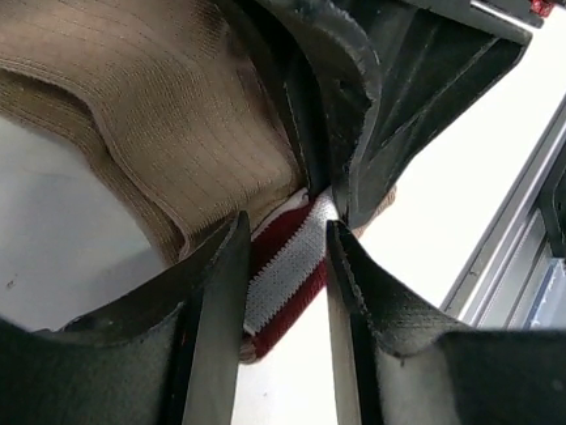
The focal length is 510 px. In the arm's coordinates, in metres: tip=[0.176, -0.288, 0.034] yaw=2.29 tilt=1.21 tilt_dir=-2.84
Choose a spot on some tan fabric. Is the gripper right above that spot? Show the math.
Tan fabric: at (30, 7)
Going straight down, the gripper lands at: (258, 229)
Gap right in the image ≈ -0.067 m
Gap up in the image ≈ 0.053 m
Image right, in the arm's axes = (cos(yaw), sin(yaw)) = (cos(2.29), sin(2.29)) = (-0.659, 0.752)
Image up, in the arm's axes = (-sin(yaw), cos(yaw)) = (-0.752, -0.659)
Move = gap right * image right + gap up * image up = -0.067 * (-0.659, 0.752) + 0.053 * (-0.752, -0.659) = (0.004, -0.085) m
Target = tip + move = (0.176, -0.288) + (0.004, -0.085) = (0.180, -0.373) m
Length of the move = sqrt(0.004^2 + (-0.085)^2) = 0.085 m
Lined up (within 0.02 m)? 0.085 >= 0.02, so no
